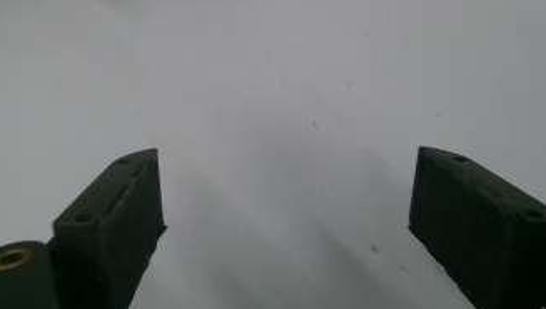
<question>distance camera point <129, 136>
Round it.</question>
<answer>Around 16 centimetres.</answer>
<question>From where this photo was taken, how far away is point <521, 164>? Round it.</question>
<answer>Around 15 centimetres.</answer>
<question>Point <351, 288> and point <331, 197>: distance? Round it.</question>
<answer>Around 3 centimetres.</answer>
<question>Depth to point <247, 286>, please. Round it.</question>
<answer>Around 13 centimetres.</answer>
<question>From where this photo was taken, how far away is point <124, 22>? Round it.</question>
<answer>Around 19 centimetres.</answer>
<question>distance point <413, 141> and point <124, 22>
Round it.</question>
<answer>Around 16 centimetres.</answer>
<question>For this image, determine the depth of point <413, 141>. Round it.</question>
<answer>Around 16 centimetres.</answer>
<question>Depth to point <331, 197>, please. Round it.</question>
<answer>Around 15 centimetres.</answer>
